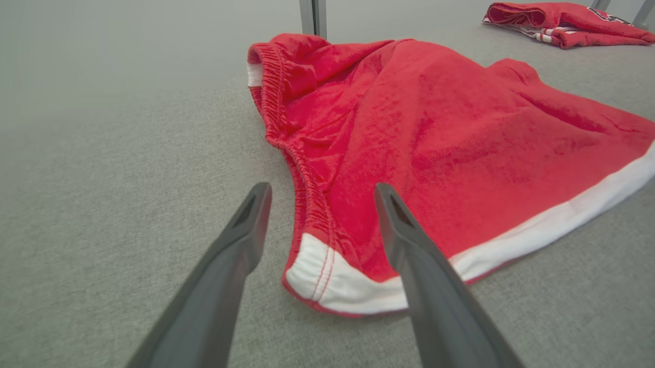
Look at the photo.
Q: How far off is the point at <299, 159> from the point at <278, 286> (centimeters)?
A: 7.3 cm.
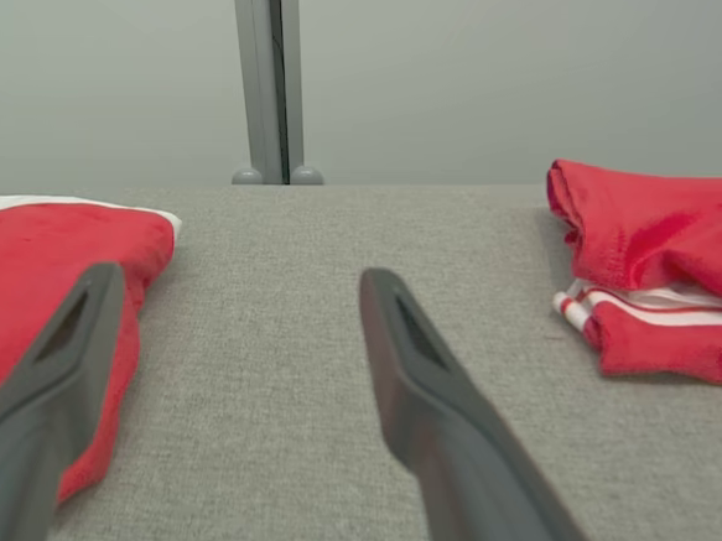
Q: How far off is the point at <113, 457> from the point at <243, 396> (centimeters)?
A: 5.5 cm.
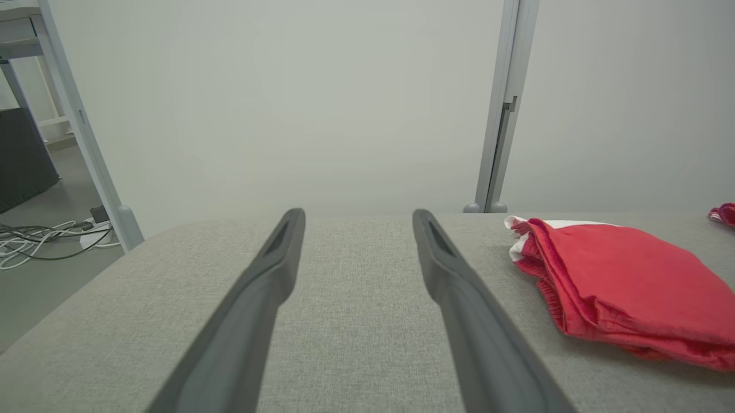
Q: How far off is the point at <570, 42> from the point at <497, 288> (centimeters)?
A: 58.6 cm.
